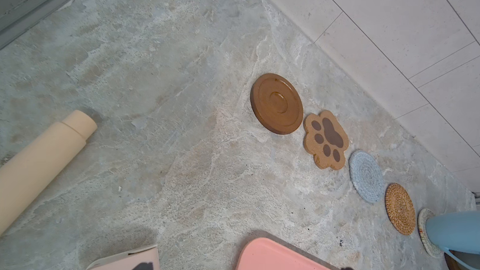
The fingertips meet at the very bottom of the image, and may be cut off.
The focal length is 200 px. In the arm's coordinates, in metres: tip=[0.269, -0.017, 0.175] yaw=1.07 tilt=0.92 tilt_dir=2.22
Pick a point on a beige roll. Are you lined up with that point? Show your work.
Beige roll: at (16, 190)
Where the gripper would land if lowered straight down: (181, 246)
Gap right in the image ≈ -0.145 m
Gap up in the image ≈ 0.047 m
Image right, in the arm's axes = (cos(yaw), sin(yaw)) = (cos(1.07), sin(1.07)) = (0.480, 0.877)
Image up, in the arm's axes = (-sin(yaw), cos(yaw)) = (-0.877, 0.480)
Move = gap right * image right + gap up * image up = -0.145 * (0.480, 0.877) + 0.047 * (-0.877, 0.480) = (-0.111, -0.105) m
Goal = tip + move = (0.269, -0.017) + (-0.111, -0.105) = (0.158, -0.122) m
Distance to move = sqrt((-0.111)^2 + (-0.105)^2) = 0.153 m
Lined up (within 0.02 m)? 0.153 >= 0.02, so no
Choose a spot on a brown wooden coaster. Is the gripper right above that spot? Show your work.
Brown wooden coaster: at (275, 98)
Where the gripper would land if lowered straight down: (181, 246)
Gap right in the image ≈ 0.139 m
Gap up in the image ≈ 0.228 m
Image right, in the arm's axes = (cos(yaw), sin(yaw)) = (cos(1.07), sin(1.07)) = (0.480, 0.877)
Image up, in the arm's axes = (-sin(yaw), cos(yaw)) = (-0.877, 0.480)
Move = gap right * image right + gap up * image up = 0.139 * (0.480, 0.877) + 0.228 * (-0.877, 0.480) = (-0.133, 0.231) m
Goal = tip + move = (0.269, -0.017) + (-0.133, 0.231) = (0.136, 0.214) m
Distance to move = sqrt((-0.133)^2 + 0.231^2) = 0.267 m
Lined up (within 0.02 m)? 0.267 >= 0.02, so no
